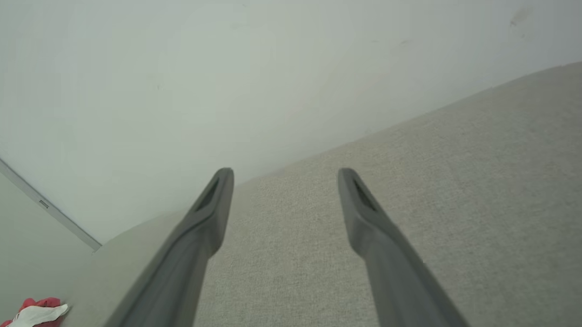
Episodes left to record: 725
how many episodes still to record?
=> 725 episodes
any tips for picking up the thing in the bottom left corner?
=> It looks soft and crumpled, so pinch a raised fold and lift gently.
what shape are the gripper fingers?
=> They're long and narrow, tapering to rounded tips.
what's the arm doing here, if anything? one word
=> Unclear
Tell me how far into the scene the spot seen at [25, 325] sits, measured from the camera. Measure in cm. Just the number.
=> 39.2
